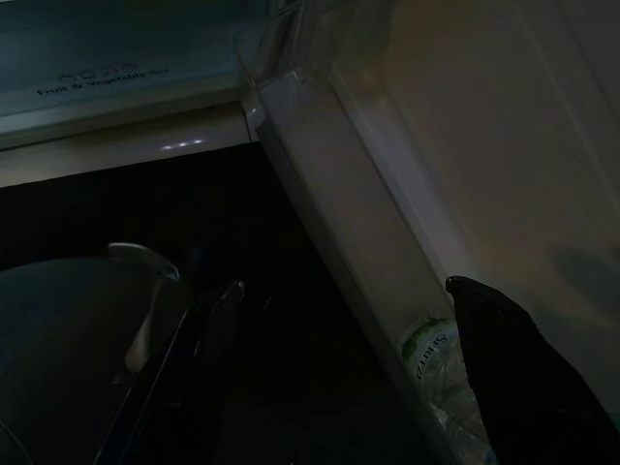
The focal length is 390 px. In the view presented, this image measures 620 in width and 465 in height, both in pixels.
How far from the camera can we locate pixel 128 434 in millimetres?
62

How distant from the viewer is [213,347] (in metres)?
0.087

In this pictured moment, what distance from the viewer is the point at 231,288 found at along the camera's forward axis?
10.0cm

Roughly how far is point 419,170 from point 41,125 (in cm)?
55.3

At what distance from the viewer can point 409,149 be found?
32.7 centimetres

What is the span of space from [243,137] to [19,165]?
33.4 cm

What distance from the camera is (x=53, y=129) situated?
0.583 m

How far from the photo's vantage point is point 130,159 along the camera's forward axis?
60.7 cm

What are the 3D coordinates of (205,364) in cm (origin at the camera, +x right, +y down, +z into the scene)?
(-2.2, 2.9, 8.3)

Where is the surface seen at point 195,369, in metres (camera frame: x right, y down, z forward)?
(-0.023, 0.028, 0.078)

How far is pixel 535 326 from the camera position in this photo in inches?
3.32

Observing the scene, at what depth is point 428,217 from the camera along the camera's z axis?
0.330 m

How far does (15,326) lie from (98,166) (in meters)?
0.497

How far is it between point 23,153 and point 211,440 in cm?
66.8

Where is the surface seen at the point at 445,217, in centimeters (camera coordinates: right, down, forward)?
(11.1, -0.8, 32.4)

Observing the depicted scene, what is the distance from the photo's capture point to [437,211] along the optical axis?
32.6cm
